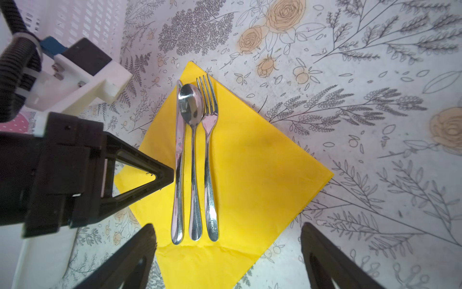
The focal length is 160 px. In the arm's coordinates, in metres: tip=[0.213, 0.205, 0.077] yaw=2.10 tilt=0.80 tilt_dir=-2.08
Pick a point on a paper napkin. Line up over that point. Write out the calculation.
Paper napkin: at (263, 175)
Spot straight below the gripper: (258, 212)
Gap right in the picture ≈ 0.006 m
Gap up in the picture ≈ 0.031 m
Picture right, in the arm's axes = (cos(yaw), sin(yaw)) = (cos(2.10), sin(2.10)) = (-0.505, 0.863)
Picture up, in the arm's axes = (-sin(yaw), cos(yaw)) = (-0.863, -0.505)
Move = gap right × picture right + gap up × picture up = 0.006 × (-0.505, 0.863) + 0.031 × (-0.863, -0.505) = (-0.030, -0.010) m
New position = tip + move = (0.213, 0.205) + (-0.030, -0.010) = (0.183, 0.195) m
Distance to move = √((-0.030)² + (-0.010)²) = 0.032 m
Lined up to begin with (within 0.02 m)? 0.032 ≥ 0.02, so no
